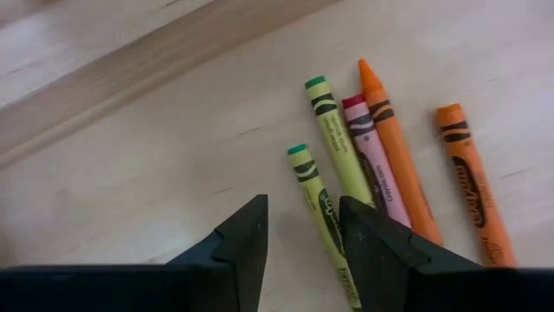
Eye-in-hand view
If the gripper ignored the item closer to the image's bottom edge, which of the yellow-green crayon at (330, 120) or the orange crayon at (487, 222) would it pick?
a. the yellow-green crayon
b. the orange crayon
a
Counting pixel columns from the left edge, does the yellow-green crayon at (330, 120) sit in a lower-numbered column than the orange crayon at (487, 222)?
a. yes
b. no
a
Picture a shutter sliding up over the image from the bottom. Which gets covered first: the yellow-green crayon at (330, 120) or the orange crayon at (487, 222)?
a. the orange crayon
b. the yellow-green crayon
a
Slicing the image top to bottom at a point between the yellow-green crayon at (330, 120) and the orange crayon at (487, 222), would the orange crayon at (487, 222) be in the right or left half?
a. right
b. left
a
